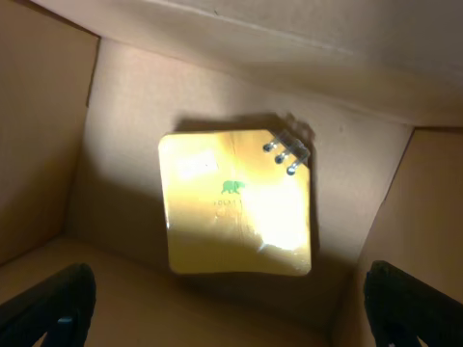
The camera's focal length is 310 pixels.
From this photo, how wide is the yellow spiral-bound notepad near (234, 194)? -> Roughly 7.9 centimetres.
